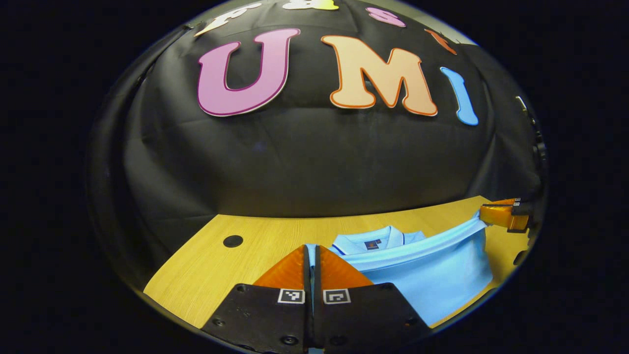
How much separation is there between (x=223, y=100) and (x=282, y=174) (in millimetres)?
262

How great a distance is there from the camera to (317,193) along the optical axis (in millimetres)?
386

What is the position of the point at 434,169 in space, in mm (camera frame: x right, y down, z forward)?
(359, -41, 367)

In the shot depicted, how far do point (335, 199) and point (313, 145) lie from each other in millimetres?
162

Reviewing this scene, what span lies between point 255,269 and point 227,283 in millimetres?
66

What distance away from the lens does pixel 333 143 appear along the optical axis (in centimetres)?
34.3

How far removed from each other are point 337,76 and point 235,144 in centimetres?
30.3

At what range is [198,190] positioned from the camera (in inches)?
14.39

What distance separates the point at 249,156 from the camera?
1.129 feet

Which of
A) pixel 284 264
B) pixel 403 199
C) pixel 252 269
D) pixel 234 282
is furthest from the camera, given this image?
pixel 403 199

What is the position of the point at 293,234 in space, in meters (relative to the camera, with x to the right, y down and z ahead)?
(-0.049, 0.138, 0.341)

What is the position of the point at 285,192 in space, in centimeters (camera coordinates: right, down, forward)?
(-7.2, 3.1, 38.2)

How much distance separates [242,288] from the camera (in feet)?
0.199

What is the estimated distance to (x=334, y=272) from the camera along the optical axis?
0.303 ft

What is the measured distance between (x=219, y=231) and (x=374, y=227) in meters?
0.392

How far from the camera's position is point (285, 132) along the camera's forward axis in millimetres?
330

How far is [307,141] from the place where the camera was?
13.35 inches

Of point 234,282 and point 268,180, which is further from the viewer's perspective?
point 268,180

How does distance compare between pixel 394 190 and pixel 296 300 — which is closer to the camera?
pixel 296 300

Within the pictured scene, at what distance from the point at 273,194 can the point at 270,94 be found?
10.75 inches

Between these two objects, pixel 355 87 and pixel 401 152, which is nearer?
pixel 355 87

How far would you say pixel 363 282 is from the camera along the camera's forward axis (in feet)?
0.258

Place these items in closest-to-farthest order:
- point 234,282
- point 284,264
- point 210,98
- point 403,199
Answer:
point 284,264
point 234,282
point 210,98
point 403,199
